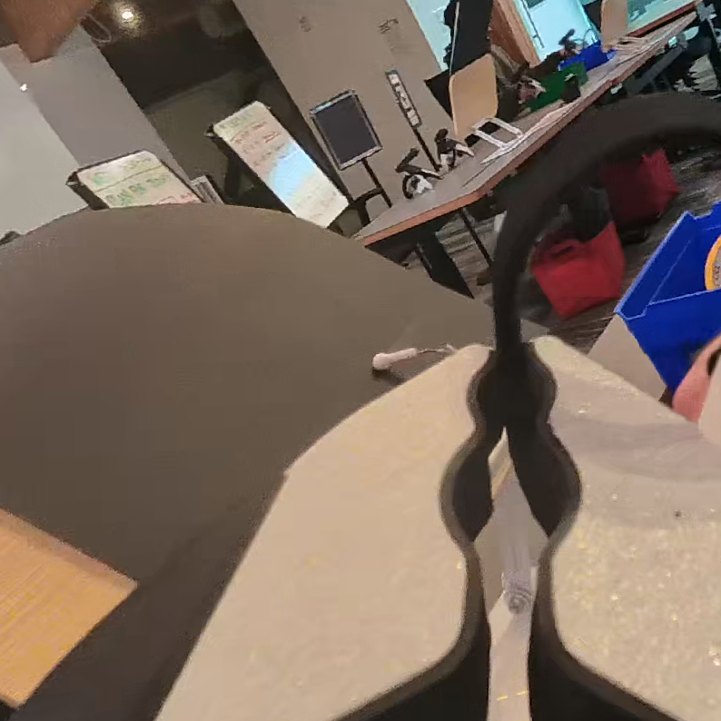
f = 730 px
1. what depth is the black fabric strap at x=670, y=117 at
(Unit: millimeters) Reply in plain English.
In this image, the depth of the black fabric strap at x=670, y=117 is roughly 99 millimeters.
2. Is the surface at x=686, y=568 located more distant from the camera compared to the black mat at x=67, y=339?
no
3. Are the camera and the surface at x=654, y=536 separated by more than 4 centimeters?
yes
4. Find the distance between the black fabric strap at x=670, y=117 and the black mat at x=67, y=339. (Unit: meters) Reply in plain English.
The distance of the black fabric strap at x=670, y=117 from the black mat at x=67, y=339 is about 0.408 meters.
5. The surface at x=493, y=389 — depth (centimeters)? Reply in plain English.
Looking through the camera, the surface at x=493, y=389 is about 11.2 centimeters away.
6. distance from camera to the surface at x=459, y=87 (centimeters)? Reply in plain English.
The distance from the camera to the surface at x=459, y=87 is 272.6 centimeters.
